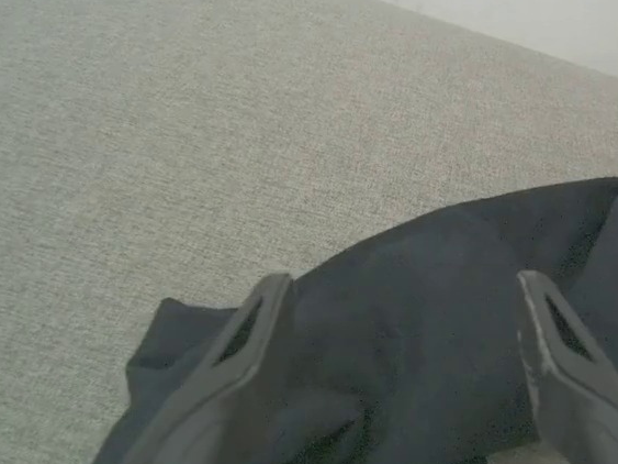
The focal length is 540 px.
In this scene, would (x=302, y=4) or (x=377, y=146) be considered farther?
(x=302, y=4)

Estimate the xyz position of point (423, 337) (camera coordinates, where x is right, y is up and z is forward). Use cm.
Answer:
(3.6, -3.4, 17.0)

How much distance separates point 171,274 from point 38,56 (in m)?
0.16

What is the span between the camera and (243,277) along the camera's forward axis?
19.9 cm

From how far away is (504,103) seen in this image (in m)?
0.31

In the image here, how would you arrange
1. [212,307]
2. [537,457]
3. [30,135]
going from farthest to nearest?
[30,135] > [212,307] > [537,457]

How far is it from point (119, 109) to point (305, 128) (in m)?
0.08

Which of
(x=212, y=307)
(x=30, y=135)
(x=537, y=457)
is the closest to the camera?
(x=537, y=457)

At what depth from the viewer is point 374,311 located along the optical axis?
0.18 meters

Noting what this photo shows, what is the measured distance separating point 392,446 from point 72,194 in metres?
0.15

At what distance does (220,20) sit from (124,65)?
0.08m

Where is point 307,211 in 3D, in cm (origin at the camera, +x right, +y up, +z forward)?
(0.0, 0.8, 22.2)

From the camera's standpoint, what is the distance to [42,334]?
18.4 cm

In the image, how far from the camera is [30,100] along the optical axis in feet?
0.86

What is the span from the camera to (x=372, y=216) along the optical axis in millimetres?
222

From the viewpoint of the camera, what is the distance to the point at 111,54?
0.977ft

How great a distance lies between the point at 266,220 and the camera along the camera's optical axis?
0.22 meters

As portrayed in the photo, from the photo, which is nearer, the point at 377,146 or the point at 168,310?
the point at 168,310

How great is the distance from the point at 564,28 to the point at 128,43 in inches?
17.82

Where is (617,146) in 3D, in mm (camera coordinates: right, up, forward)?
(175, 49, 281)

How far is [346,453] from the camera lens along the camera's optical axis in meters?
0.15

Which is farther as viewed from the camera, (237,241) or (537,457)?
(237,241)

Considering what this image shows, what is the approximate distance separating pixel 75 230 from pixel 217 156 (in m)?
0.06
